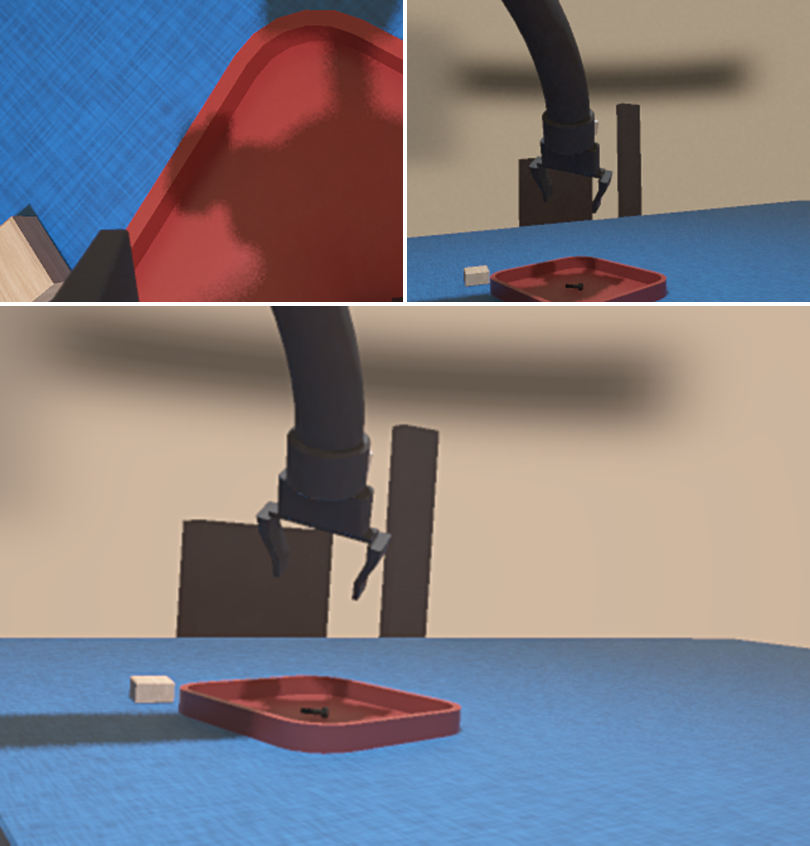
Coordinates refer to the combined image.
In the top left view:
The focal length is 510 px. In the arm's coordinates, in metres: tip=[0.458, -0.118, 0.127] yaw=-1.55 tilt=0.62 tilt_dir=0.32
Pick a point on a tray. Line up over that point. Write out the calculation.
Tray: at (342, 218)
Spot straight below the gripper: (348, 249)
Offset right in the image ~ -0.003 m
Offset up in the image ~ 0.013 m
Image right, in the arm's axes = (cos(yaw), sin(yaw)) = (cos(-1.55), sin(-1.55)) = (0.021, -1.000)
Image up, in the arm's axes = (-sin(yaw), cos(yaw)) = (1.000, 0.021)
Move = offset right * image right + offset up * image up = -0.003 * (0.021, -1.000) + 0.013 * (1.000, 0.021) = (0.013, 0.003) m
New position = tip + move = (0.458, -0.118) + (0.013, 0.003) = (0.471, -0.115) m
Distance to move = sqrt(0.013**2 + 0.003**2) = 0.013 m
Already lined up (within 0.02 m)? 0.013 < 0.02, so yes
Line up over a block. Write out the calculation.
Block: at (15, 270)
Spot straight below the gripper: (348, 249)
Offset right in the image ~ -0.153 m
Offset up in the image ~ -0.010 m
Image right, in the arm's axes = (cos(yaw), sin(yaw)) = (cos(-1.55), sin(-1.55)) = (0.021, -1.000)
Image up, in the arm's axes = (-sin(yaw), cos(yaw)) = (1.000, 0.021)
Move = offset right * image right + offset up * image up = -0.153 * (0.021, -1.000) + (-0.010) * (1.000, 0.021) = (-0.013, 0.153) m
New position = tip + move = (0.458, -0.118) + (-0.013, 0.153) = (0.445, 0.035) m
Distance to move = sqrt((-0.013)**2 + 0.153**2) = 0.154 m
Already lined up (within 0.02 m)? 0.154 >= 0.02, so no
